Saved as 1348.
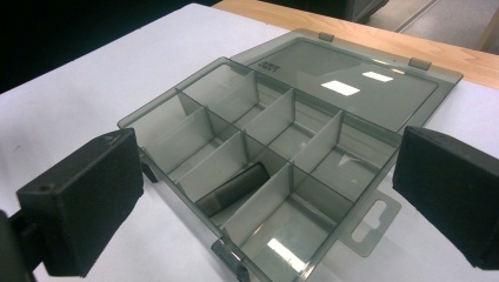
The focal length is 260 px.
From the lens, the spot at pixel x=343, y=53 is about 0.32 m away.
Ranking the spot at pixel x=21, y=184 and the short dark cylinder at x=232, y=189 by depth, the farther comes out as the spot at pixel x=21, y=184.
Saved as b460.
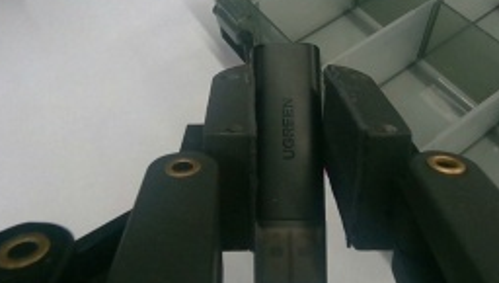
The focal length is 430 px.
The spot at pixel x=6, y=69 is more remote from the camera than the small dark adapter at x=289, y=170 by 0.15 m.
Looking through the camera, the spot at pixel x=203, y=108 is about 0.21 m away.
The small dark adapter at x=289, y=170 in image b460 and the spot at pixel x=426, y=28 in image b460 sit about 0.13 m from each other.
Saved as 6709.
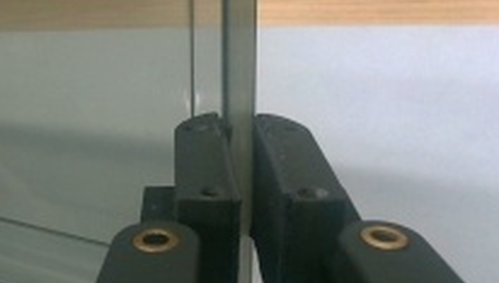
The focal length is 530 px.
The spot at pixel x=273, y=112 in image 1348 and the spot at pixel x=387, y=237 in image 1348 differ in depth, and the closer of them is the spot at pixel x=387, y=237 in image 1348.
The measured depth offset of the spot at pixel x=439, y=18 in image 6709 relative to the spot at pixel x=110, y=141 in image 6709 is 0.08 m.
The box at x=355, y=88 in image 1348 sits 0.27 m from the camera.
